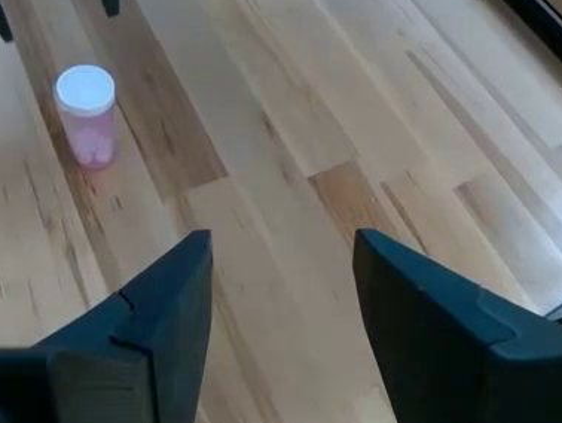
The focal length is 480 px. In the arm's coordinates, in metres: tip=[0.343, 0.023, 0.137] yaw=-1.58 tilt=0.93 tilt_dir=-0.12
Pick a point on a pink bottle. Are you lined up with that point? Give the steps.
Pink bottle: at (85, 84)
Where the gripper would land, going straight down: (219, 365)
Offset right in the picture ≈ -0.076 m
Offset up in the picture ≈ 0.111 m
Picture right, in the arm's axes = (cos(yaw), sin(yaw)) = (cos(-1.58), sin(-1.58)) = (-0.009, -1.000)
Picture up, in the arm's axes = (-sin(yaw), cos(yaw)) = (1.000, -0.009)
Move = offset right × picture right + offset up × picture up = -0.076 × (-0.009, -1.000) + 0.111 × (1.000, -0.009) = (0.112, 0.075) m
New position = tip + move = (0.343, 0.023) + (0.112, 0.075) = (0.455, 0.098) m
Length of the move = √(0.112² + 0.075²) = 0.135 m
Lined up (within 0.02 m)? 0.135 ≥ 0.02, so no
